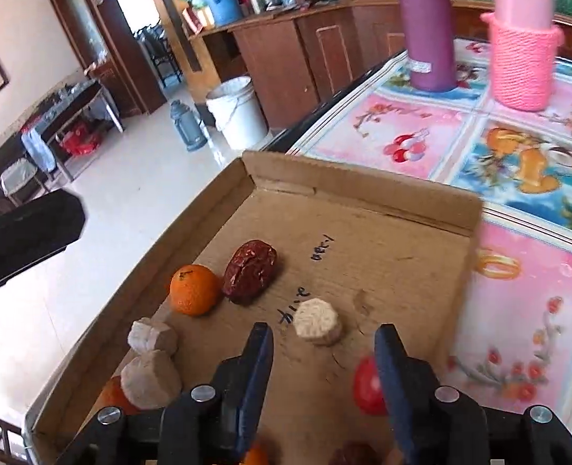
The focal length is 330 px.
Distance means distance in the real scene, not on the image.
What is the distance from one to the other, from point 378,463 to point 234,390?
96 millimetres

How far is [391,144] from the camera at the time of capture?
0.950 ft

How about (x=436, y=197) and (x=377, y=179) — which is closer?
(x=436, y=197)

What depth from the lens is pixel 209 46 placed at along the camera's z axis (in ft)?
5.63

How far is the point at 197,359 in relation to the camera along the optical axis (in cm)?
19.5

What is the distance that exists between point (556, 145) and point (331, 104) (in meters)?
0.26

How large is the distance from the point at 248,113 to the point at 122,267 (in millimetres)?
1096

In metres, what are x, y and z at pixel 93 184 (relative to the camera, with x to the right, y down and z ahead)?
(-1.736, -0.443, 2.519)

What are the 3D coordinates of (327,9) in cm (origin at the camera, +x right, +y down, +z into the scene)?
(14.3, -93.4, 111.0)

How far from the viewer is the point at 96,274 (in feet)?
5.30

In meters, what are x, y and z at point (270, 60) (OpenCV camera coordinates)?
(-0.092, -0.828, 1.410)

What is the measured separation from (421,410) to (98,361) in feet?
0.75

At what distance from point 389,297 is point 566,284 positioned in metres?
0.12

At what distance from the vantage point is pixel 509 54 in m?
0.24

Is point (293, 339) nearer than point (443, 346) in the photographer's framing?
No

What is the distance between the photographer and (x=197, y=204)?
0.26 m

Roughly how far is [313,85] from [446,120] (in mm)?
1229

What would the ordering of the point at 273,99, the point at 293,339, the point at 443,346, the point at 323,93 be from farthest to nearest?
the point at 273,99
the point at 323,93
the point at 293,339
the point at 443,346

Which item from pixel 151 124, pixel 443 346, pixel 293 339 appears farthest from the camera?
pixel 151 124

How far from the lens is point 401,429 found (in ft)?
0.22

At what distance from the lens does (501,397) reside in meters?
0.12

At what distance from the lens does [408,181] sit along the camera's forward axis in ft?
0.64

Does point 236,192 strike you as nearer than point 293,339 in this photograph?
No
